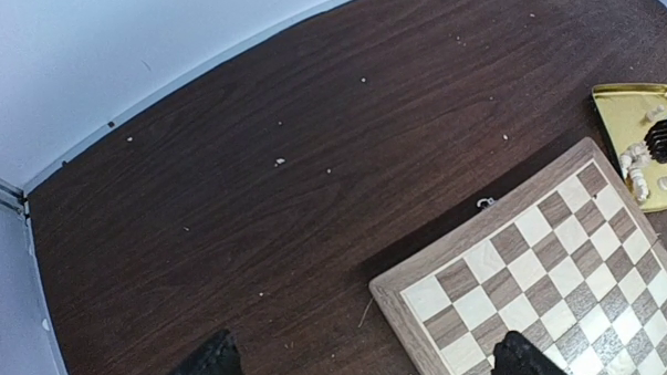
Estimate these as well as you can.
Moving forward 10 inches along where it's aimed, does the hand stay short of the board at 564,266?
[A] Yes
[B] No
B
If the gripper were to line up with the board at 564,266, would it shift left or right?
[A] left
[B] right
B
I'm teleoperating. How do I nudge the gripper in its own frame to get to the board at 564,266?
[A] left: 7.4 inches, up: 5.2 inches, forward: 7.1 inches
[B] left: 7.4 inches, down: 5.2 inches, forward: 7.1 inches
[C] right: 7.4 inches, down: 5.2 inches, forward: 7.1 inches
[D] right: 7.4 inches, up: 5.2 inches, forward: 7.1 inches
C
